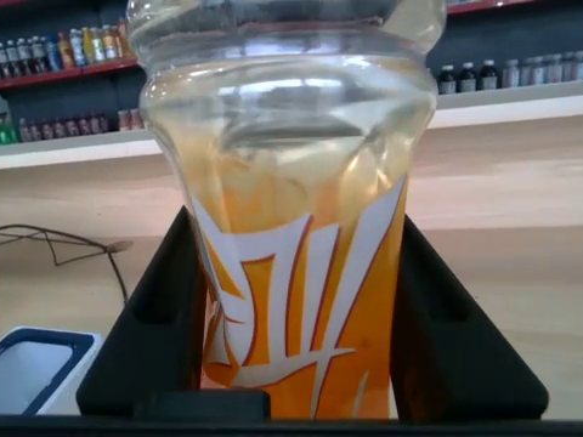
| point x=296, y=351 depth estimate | 8.7 cm |
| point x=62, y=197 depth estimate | 67.8 cm |
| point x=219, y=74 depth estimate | 7.5 cm |
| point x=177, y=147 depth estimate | 8.1 cm |
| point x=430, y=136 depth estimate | 51.8 cm |
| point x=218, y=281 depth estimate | 8.5 cm |
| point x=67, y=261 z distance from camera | 61.2 cm |
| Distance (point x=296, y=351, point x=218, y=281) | 2.3 cm |
